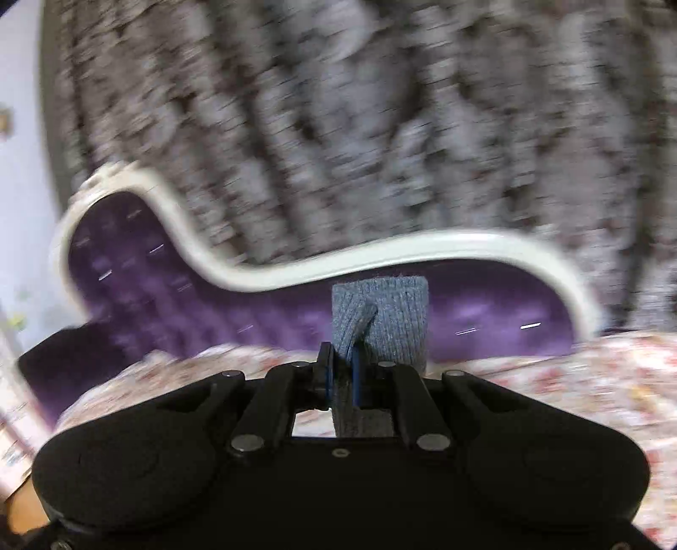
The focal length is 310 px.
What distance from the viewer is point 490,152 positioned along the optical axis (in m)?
0.40

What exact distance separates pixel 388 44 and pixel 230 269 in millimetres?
557

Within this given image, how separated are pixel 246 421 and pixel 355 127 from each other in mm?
431

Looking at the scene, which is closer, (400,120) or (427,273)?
(400,120)

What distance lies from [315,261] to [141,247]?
472 mm

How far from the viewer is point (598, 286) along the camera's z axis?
1.300 feet

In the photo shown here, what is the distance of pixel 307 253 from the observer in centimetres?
60.0

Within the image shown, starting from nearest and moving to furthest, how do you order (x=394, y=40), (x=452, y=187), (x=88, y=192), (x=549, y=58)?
1. (x=549, y=58)
2. (x=394, y=40)
3. (x=452, y=187)
4. (x=88, y=192)

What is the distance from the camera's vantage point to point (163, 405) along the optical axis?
0.220 ft

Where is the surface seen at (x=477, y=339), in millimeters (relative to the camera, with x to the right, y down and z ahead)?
(213, 98, 462)

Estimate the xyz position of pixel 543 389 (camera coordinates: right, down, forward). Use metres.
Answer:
(0.287, 0.160, 0.366)

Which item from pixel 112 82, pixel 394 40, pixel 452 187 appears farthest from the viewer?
pixel 112 82

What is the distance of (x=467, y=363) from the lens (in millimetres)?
468

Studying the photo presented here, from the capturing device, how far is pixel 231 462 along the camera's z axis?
5.1 centimetres

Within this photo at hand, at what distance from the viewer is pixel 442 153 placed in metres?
0.42

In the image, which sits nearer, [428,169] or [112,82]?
[428,169]

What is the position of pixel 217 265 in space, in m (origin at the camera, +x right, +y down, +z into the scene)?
(-0.289, -0.026, 0.696)

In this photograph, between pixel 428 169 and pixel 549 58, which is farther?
pixel 428 169

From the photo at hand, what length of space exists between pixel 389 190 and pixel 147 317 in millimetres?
686

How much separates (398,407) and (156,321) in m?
0.83

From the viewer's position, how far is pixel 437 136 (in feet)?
1.33

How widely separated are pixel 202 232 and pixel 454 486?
73.1 cm

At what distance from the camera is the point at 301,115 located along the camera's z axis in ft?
1.51
